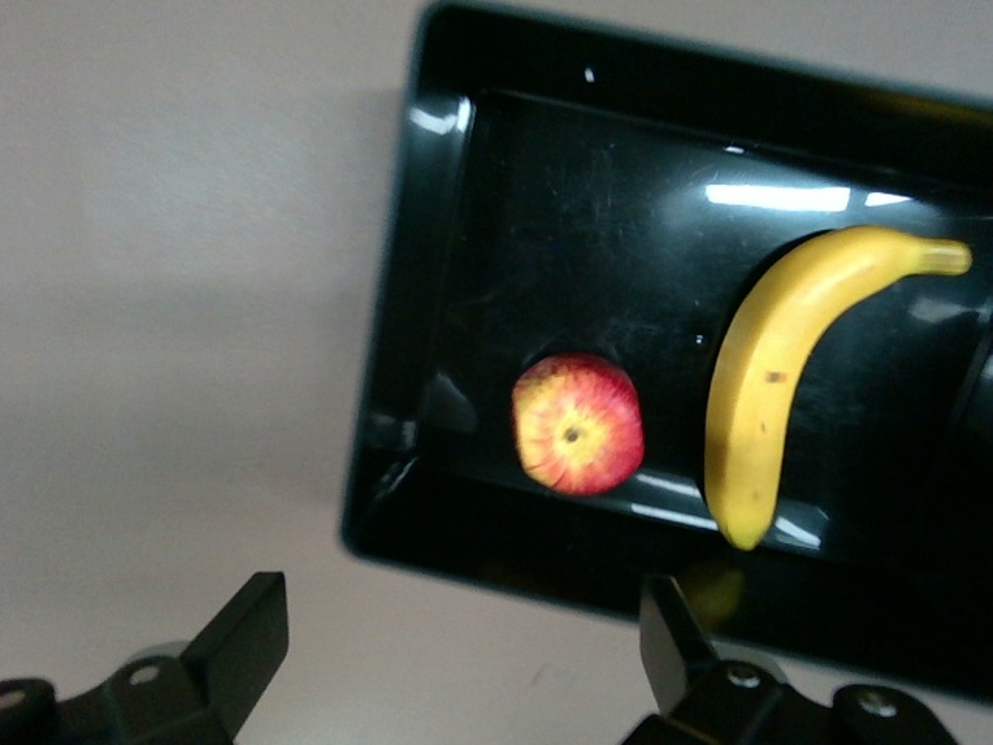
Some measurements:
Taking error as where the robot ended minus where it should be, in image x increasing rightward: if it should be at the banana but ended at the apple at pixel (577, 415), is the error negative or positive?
negative
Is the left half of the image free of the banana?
yes
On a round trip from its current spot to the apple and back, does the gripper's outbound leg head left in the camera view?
no
